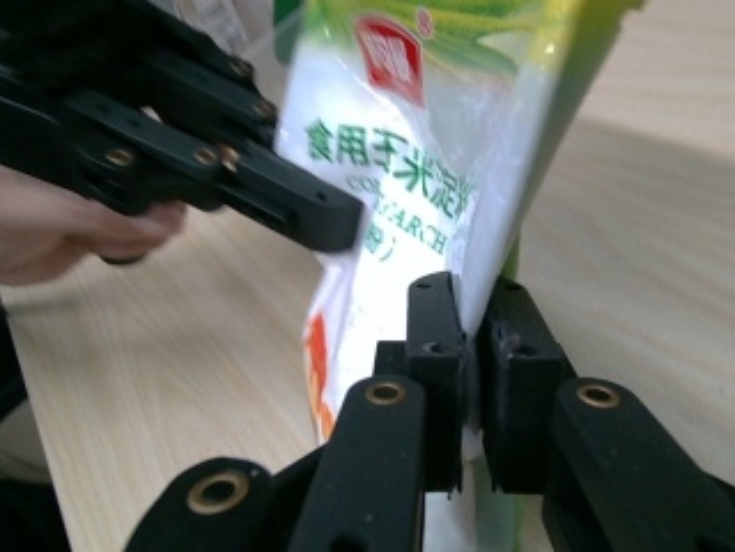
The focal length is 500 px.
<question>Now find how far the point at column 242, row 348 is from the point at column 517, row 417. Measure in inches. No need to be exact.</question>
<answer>Just about 8 in.</answer>
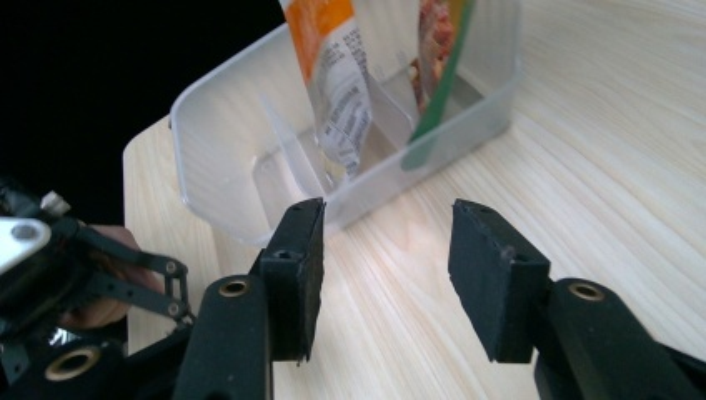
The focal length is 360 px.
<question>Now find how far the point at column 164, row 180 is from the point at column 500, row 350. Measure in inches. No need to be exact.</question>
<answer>Just about 16 in.</answer>
